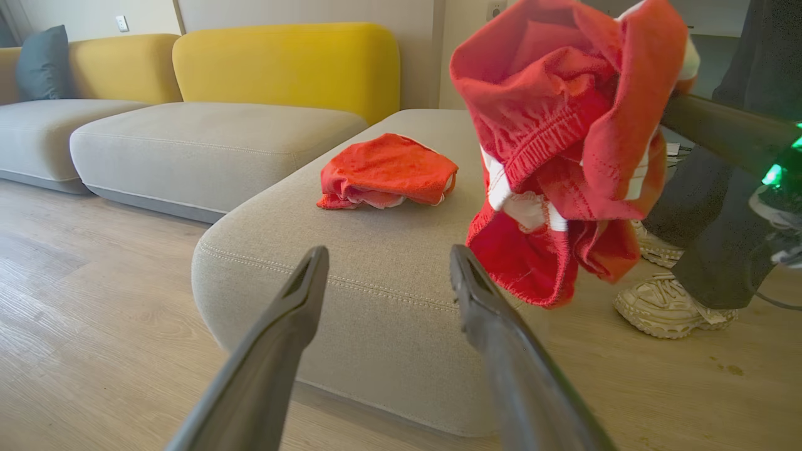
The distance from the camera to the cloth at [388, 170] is eighteen inches.
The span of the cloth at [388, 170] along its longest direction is eight inches.
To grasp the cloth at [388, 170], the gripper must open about four inches.
